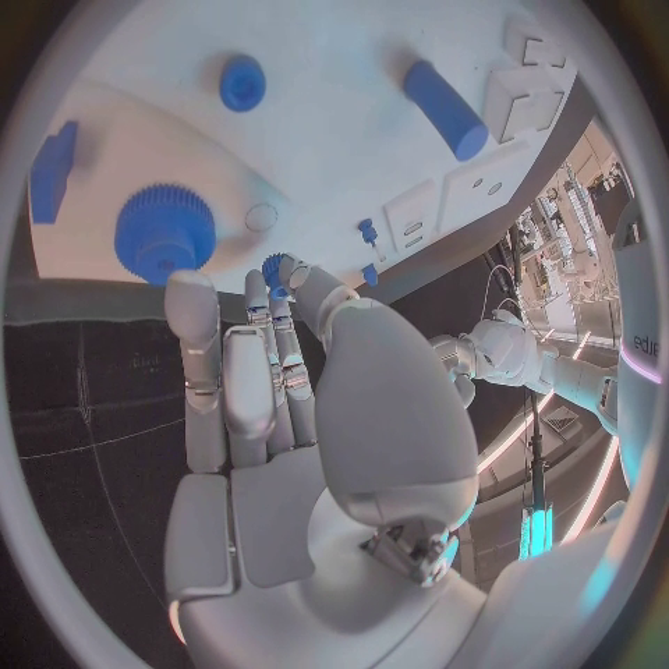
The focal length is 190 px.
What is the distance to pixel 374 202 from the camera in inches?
5.73

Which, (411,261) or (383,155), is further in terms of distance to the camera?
(411,261)

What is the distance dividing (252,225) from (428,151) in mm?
137

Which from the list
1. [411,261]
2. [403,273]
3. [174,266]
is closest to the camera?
[174,266]

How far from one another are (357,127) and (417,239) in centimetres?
19.0

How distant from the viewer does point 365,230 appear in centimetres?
16.8

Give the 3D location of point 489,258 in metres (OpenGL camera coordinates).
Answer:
(0.637, 0.239, -0.553)

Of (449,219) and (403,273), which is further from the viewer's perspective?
(403,273)

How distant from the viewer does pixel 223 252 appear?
12.8 centimetres

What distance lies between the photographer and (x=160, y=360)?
0.508m

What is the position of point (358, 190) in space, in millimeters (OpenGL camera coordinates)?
(24, 88, -126)

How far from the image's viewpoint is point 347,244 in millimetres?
197

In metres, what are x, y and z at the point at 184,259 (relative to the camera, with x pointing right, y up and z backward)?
(-0.081, 0.034, -0.084)

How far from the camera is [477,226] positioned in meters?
0.263

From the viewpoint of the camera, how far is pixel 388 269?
327mm

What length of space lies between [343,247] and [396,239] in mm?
67

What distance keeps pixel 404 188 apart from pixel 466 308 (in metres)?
0.677

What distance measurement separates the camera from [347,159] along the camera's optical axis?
0.283ft

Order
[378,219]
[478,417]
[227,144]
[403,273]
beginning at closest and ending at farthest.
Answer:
1. [227,144]
2. [378,219]
3. [403,273]
4. [478,417]

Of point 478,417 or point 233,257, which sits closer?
point 233,257

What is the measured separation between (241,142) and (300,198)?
0.162 feet

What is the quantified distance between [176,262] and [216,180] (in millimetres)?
43

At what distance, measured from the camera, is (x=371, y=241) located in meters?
0.171
